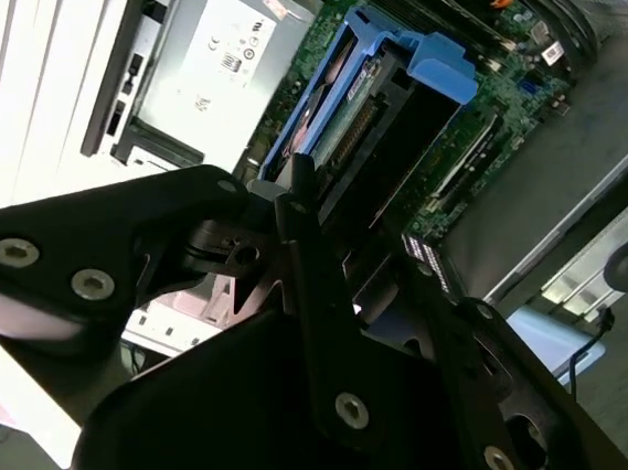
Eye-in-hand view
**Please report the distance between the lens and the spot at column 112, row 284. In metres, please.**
about 0.070 metres

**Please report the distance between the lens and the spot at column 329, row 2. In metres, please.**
about 0.388 metres

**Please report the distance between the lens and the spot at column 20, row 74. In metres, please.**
about 0.433 metres

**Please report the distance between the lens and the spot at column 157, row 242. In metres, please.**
about 0.092 metres

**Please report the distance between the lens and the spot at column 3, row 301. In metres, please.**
about 0.061 metres

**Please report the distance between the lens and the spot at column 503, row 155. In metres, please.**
about 0.461 metres

